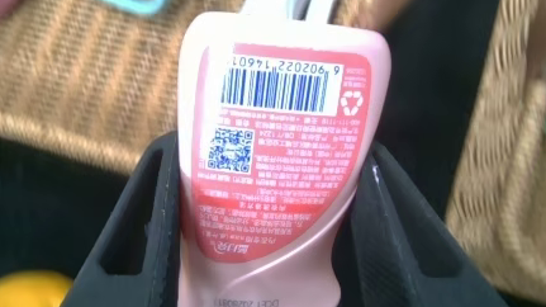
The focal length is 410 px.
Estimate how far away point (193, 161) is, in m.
0.100
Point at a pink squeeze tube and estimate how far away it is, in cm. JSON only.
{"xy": [284, 78], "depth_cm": 9.2}
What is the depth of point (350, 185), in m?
0.105
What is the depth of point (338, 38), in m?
0.092
